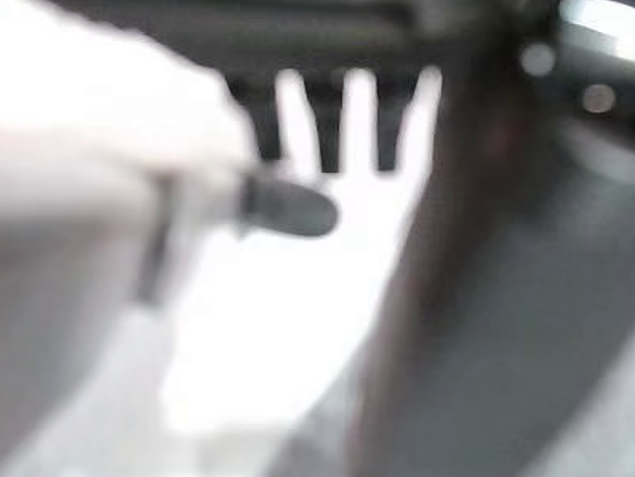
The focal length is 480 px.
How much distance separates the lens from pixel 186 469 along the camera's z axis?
48.9cm

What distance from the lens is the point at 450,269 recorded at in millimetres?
65

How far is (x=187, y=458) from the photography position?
1.605 ft

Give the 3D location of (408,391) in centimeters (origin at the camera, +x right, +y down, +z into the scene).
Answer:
(1.6, 2.7, 8.6)

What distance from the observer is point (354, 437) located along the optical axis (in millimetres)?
112

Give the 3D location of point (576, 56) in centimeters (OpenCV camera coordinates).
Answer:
(2.7, -1.9, 4.7)

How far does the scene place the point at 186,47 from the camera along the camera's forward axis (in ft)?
0.207

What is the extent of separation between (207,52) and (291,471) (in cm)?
50.0

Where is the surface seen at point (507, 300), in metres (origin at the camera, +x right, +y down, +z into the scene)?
(0.025, 0.008, 0.061)

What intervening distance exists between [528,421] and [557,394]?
0.010 metres

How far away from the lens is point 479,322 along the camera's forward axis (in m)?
0.066

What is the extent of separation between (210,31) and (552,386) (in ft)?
0.225

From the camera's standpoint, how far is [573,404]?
0.241ft

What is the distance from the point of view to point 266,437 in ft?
1.628

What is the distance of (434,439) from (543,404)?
25mm

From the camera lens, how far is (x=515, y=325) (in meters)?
0.064

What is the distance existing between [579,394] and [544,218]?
0.119 feet

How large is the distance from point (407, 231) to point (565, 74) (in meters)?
0.034
